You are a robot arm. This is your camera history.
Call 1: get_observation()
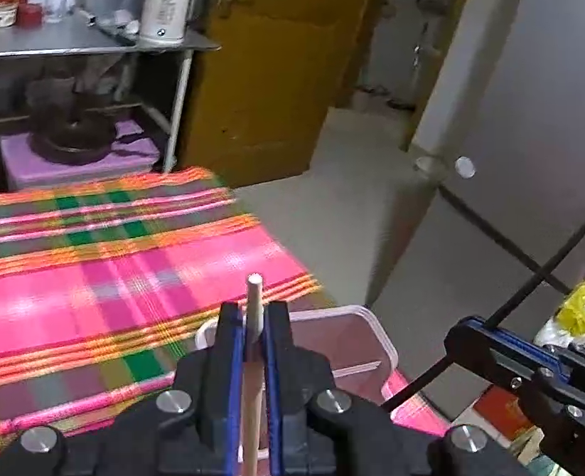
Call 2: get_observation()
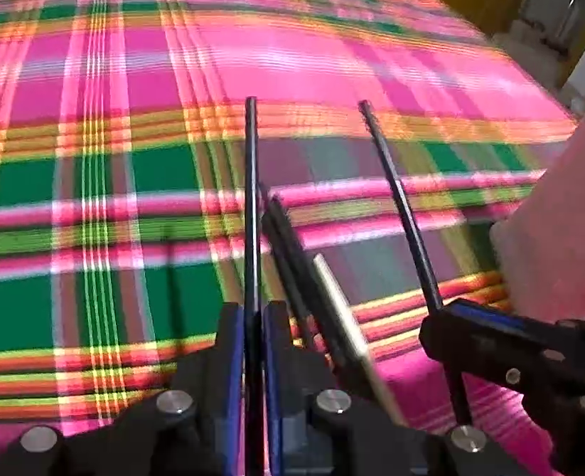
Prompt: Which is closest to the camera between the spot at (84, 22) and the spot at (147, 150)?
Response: The spot at (147, 150).

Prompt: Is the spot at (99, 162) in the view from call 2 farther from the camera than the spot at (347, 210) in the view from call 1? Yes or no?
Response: No.

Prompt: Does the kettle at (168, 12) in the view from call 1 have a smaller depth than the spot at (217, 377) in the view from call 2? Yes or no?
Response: No.

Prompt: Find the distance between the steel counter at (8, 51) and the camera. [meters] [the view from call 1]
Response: 0.9 m.

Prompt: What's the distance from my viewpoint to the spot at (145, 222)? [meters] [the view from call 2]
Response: 0.2 m.

